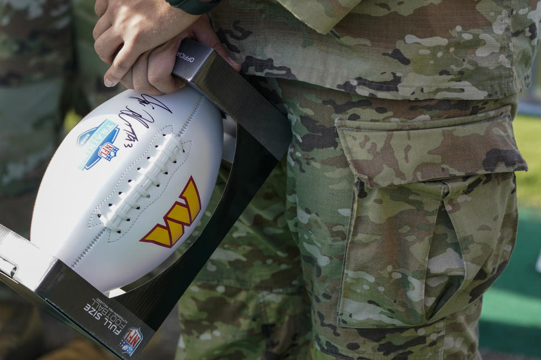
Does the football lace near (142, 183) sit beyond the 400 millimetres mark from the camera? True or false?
True.
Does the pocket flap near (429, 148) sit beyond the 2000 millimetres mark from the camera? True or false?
False.
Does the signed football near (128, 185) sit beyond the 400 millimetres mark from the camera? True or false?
True.
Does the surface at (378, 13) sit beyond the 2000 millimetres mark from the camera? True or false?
False.
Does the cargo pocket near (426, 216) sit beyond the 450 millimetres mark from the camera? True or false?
True.
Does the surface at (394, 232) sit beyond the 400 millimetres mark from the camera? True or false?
True.
